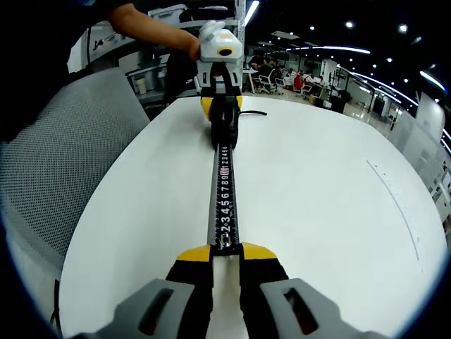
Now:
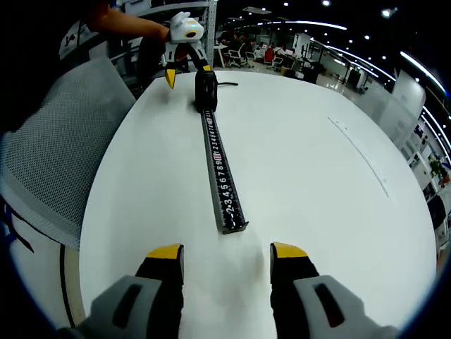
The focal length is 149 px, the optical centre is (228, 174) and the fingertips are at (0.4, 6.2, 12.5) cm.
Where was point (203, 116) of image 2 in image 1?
[216, 152]
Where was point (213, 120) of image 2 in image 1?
[230, 157]
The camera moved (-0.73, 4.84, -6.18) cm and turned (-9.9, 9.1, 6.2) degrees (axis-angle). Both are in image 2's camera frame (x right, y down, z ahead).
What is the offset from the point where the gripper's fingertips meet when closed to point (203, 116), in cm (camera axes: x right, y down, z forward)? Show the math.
Same point in image 1: (216, 152)
Lens distortion: too large to triangulate
Estimated depth ≈ 28.0 cm
Right of the camera ≈ -5.0 cm
Down from the camera ≈ -11.7 cm
Offset = (right, down, depth) − fingertips = (-5.0, -11.7, 28.0) − (0.4, 6.2, 12.5) = (-5.4, -17.9, 15.5) cm
Between the fingers? no
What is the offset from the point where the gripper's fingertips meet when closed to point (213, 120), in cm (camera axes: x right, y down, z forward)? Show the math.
Same point in image 1: (230, 157)
Lens distortion: too large to triangulate
Estimated depth ≈ 26.9 cm
Right of the camera ≈ -2.7 cm
Down from the camera ≈ -10.2 cm
Offset = (right, down, depth) − fingertips = (-2.7, -10.2, 26.9) − (0.4, 6.2, 12.5) = (-3.1, -16.4, 14.4) cm
Between the fingers? no
